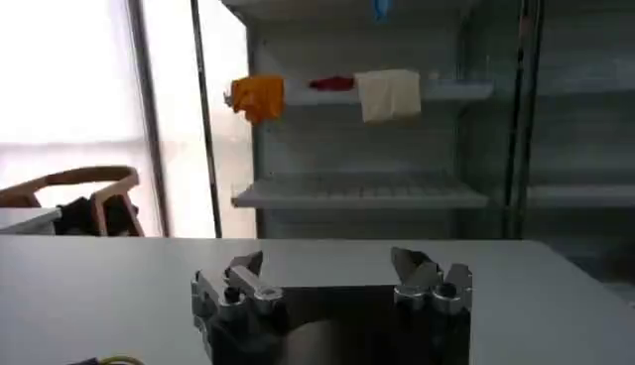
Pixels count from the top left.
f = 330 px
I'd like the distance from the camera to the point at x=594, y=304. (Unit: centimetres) 40.6 cm.
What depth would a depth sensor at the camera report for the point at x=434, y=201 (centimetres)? 113.9 cm.
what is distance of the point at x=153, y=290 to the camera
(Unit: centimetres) 48.5 cm.
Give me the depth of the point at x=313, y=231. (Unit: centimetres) 159.4 cm.
